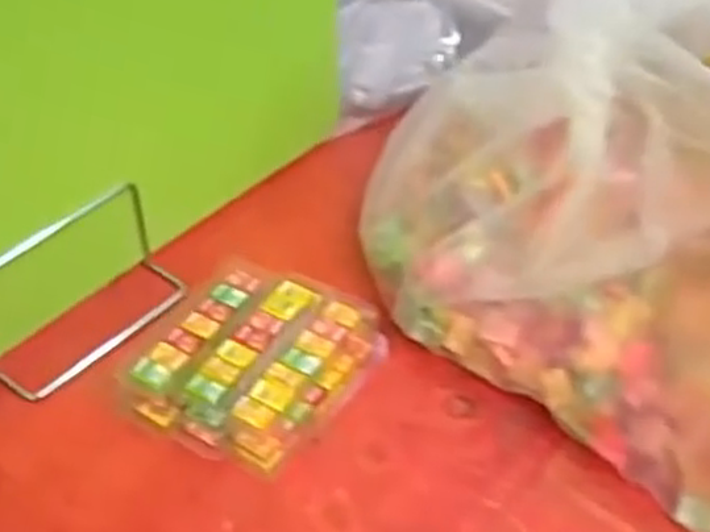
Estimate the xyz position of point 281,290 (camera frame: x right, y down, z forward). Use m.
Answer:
(-0.053, 0.018, 0.663)

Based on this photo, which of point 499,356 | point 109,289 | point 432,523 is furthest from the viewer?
point 109,289

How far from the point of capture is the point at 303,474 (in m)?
0.583

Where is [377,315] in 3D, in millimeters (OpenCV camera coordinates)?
(16, 36, 664)

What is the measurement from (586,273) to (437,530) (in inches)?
7.28

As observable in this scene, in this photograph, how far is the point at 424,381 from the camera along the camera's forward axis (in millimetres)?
640

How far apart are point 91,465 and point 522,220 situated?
0.332m

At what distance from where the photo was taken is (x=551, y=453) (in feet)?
1.968

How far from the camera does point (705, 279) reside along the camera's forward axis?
1.762 feet

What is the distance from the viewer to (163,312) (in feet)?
2.253

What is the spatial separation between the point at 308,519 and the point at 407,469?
0.072m

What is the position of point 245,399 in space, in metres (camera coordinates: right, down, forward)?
(-0.070, 0.086, 0.587)

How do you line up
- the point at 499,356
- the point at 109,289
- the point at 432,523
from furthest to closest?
the point at 109,289 > the point at 499,356 > the point at 432,523

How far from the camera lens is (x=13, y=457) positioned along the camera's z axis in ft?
1.960

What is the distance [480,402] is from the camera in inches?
24.77

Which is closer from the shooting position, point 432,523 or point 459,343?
point 432,523

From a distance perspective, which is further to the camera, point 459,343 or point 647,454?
point 459,343

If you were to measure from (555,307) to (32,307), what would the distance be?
0.366 metres

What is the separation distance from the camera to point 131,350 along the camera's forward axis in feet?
2.144

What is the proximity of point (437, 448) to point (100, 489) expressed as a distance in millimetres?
219

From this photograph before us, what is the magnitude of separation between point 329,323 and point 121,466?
168 mm

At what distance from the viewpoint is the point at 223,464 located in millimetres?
591

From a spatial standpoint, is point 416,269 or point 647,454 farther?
point 416,269
